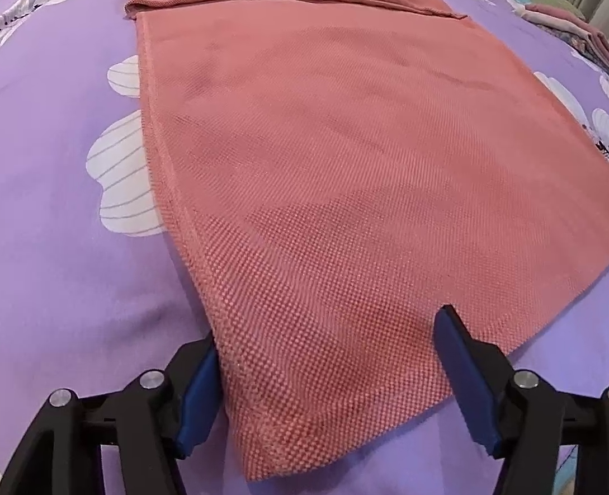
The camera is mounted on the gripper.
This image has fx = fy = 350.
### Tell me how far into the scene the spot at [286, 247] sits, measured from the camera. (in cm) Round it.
That's 13 centimeters.

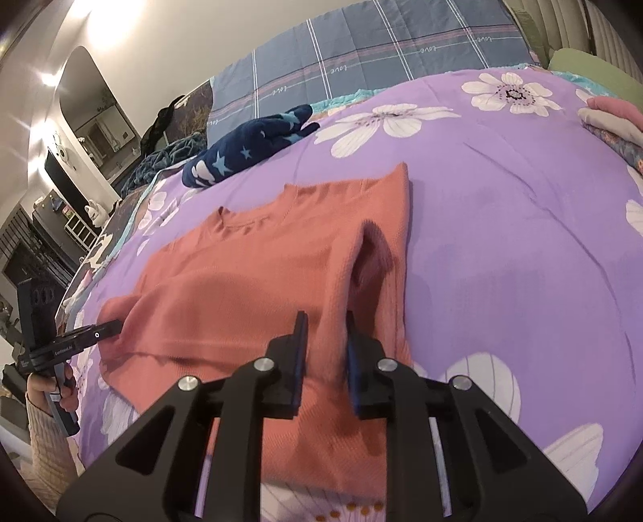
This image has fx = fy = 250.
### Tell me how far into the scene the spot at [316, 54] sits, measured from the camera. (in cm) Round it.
That's 75 centimeters.

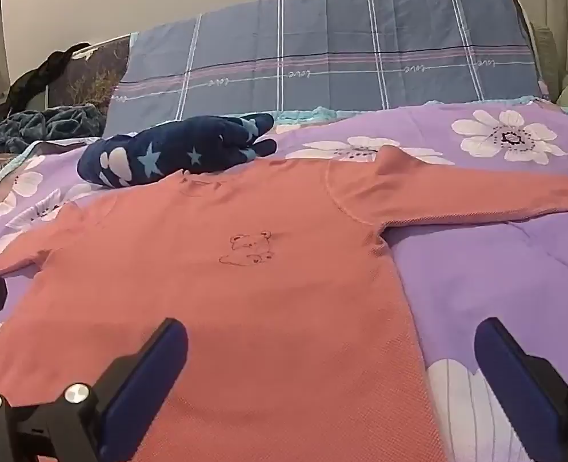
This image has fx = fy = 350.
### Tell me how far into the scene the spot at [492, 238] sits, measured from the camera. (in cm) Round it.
That's 26 centimeters.

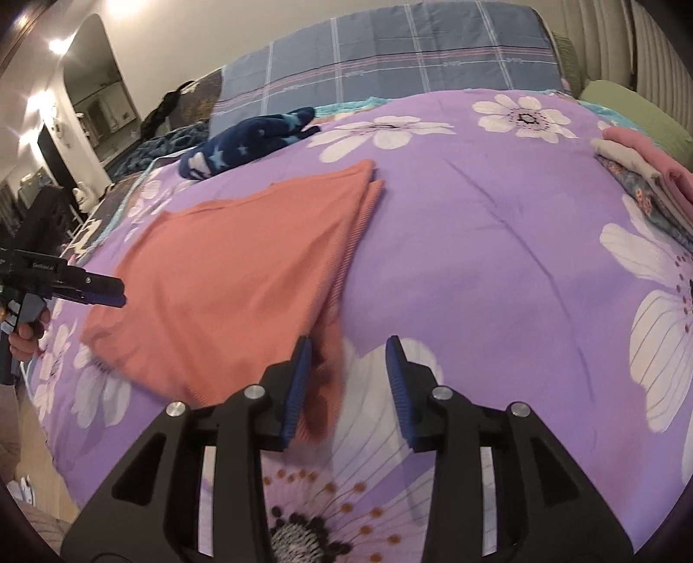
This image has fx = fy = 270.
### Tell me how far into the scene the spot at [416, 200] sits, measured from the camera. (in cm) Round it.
That's 22 centimeters.

